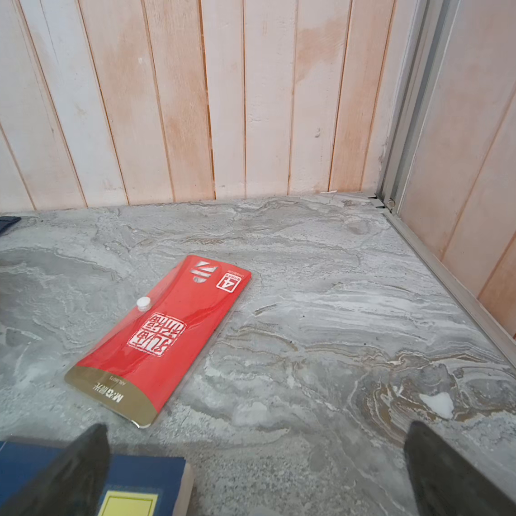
One statement says the blue book is right of the image centre; another says it is left. Which should be rejected, the first or the second?
the first

If the items were listed from top to bottom as they appear in the image, would the blue book come after the red packet at (133, 370)?
yes

To remove the blue book from the shot by discarding one half, left or right, which half goes?
left

